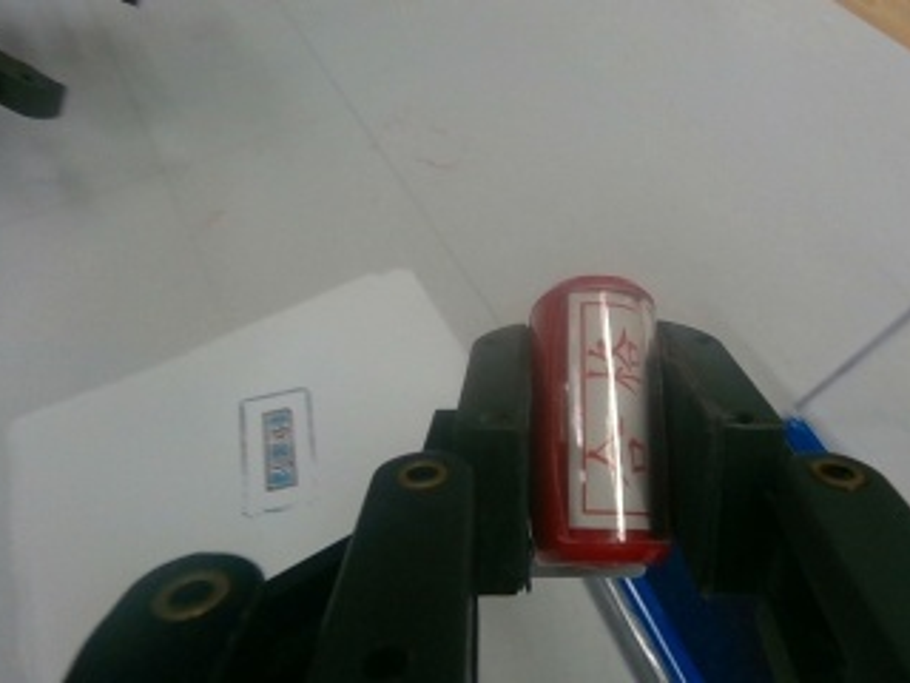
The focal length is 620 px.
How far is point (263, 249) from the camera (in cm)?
25.9
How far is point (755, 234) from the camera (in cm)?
27.3
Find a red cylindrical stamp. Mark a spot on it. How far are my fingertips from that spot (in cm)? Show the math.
Where the fingertips would meet: pixel (585, 376), depth ~ 11.2 cm
Red cylindrical stamp: pixel (598, 416), depth ~ 8.9 cm
Ahead = object depth - fingertip depth = 8.9 - 11.2 = -2.3 cm
Right of the fingertips ~ 0.0 cm
Down from the fingertips ~ 0.4 cm
Total distance = sqrt(ahead**2 + right**2 + down**2) = sqrt((-2.3)**2 + 0.0**2 + 0.4**2) = 2.3 cm
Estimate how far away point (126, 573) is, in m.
0.187
